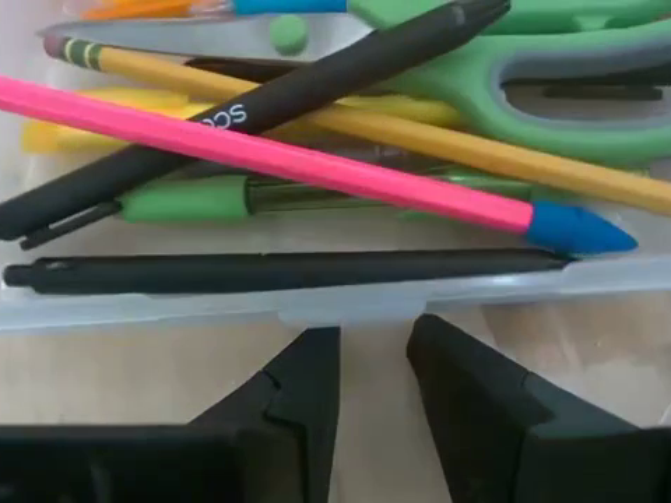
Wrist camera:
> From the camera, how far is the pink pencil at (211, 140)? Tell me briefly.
91 mm.
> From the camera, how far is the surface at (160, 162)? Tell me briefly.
99 mm.
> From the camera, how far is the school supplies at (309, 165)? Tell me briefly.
91 mm.
